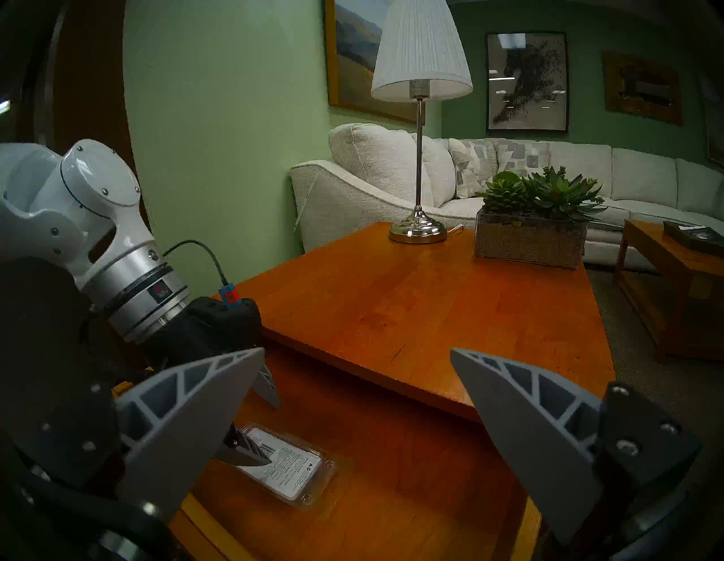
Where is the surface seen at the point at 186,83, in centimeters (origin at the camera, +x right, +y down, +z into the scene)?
(-47.7, -54.6, 65.9)

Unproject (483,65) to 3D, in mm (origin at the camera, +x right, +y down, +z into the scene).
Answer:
(1247, -2100, 2369)

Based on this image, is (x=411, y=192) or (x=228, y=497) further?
(x=411, y=192)

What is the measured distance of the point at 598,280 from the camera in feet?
5.515

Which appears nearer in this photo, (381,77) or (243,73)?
(381,77)

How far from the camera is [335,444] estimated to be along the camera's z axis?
308mm

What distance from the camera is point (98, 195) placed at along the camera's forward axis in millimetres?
176

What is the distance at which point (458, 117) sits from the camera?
2696 mm

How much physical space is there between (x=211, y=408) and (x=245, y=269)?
37.96 inches

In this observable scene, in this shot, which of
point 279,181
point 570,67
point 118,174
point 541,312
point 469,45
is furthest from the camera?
point 469,45

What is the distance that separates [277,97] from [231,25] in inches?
11.32

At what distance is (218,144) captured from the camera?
0.793 metres

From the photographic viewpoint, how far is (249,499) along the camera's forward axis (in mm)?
247

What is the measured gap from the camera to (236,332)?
9.33 inches

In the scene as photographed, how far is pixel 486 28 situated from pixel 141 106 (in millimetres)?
3158

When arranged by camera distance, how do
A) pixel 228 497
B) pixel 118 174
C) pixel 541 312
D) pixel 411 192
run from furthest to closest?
1. pixel 411 192
2. pixel 541 312
3. pixel 228 497
4. pixel 118 174

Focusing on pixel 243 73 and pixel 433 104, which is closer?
pixel 243 73

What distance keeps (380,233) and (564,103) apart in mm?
2769

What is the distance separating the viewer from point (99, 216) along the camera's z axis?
0.606 feet

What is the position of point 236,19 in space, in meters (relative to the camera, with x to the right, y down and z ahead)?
(-0.389, -0.832, 0.717)

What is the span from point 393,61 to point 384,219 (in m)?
0.490

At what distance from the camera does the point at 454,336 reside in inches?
12.59

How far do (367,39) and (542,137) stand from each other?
2.076m
